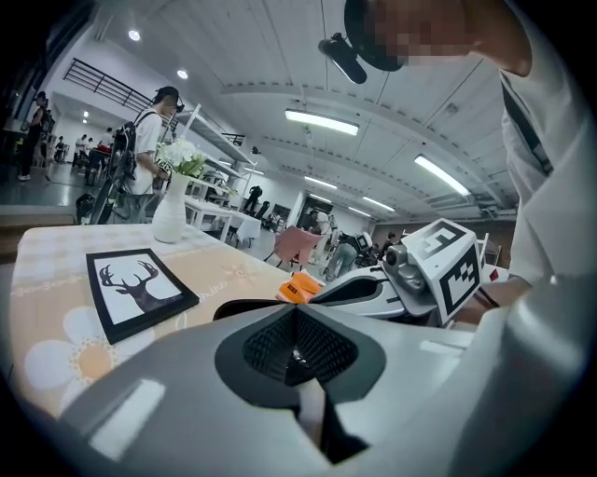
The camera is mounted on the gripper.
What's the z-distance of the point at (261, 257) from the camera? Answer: around 9.2 feet
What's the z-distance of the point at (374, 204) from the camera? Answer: around 14.6 feet
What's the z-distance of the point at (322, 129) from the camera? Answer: around 8.3 feet
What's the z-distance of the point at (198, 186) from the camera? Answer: around 14.4 feet
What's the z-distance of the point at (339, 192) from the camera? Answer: around 15.1 feet
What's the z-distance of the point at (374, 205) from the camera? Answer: around 14.7 feet
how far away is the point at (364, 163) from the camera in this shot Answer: around 10.5 feet
